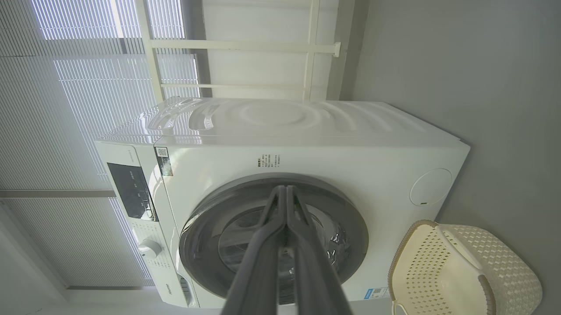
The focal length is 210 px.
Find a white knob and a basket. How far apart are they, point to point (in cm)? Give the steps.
White knob: at (149, 247), depth ≈ 55.5 cm
Basket: at (460, 276), depth ≈ 52.6 cm
Gap in the image plane ≈ 80.5 cm
Depth gap = 55.5 − 52.6 = 2.9 cm
Total distance = √(gap in the image plane² + depth gap²) = √(80.5² + 2.9²) = 80.6 cm
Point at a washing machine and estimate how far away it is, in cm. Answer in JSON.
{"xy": [201, 155], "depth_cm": 44.6}
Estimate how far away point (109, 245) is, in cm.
205.7
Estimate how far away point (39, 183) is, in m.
1.70
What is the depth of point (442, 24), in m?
0.58
